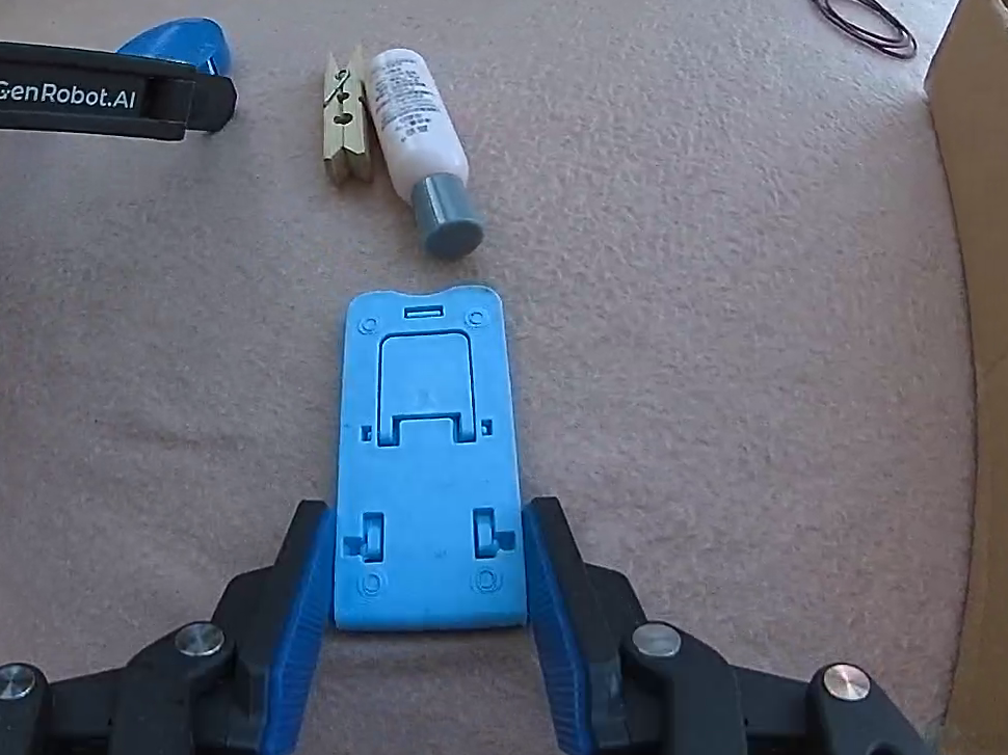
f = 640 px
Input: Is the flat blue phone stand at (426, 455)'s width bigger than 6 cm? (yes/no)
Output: no
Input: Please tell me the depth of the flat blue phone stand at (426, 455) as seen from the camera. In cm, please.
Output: 12.7 cm
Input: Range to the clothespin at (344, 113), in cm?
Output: 17.8 cm
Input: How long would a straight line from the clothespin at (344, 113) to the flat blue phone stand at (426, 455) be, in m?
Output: 0.107 m
